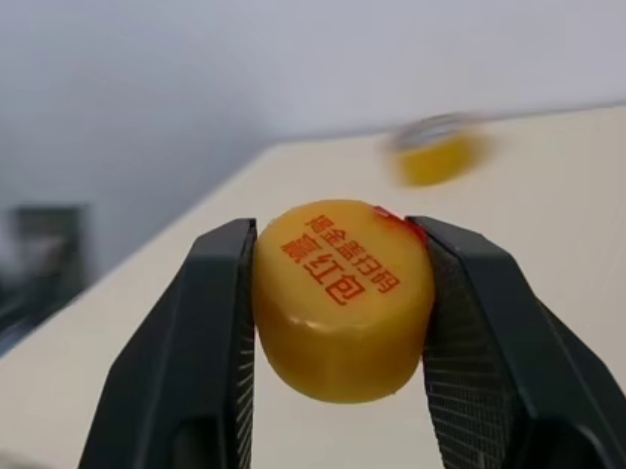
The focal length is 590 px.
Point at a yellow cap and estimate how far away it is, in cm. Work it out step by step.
Pixel: (342, 269)
Edge pixels: (342, 200), (342, 402)
Span in the image = 402 − 200 = 202 px
Physical span ≈ 3.1 cm
Depth = focal length × physical span / span in the image = 590 × 3.1 / 202 = 9.1 cm
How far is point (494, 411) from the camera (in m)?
0.065
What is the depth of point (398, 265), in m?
0.086
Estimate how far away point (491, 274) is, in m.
0.075
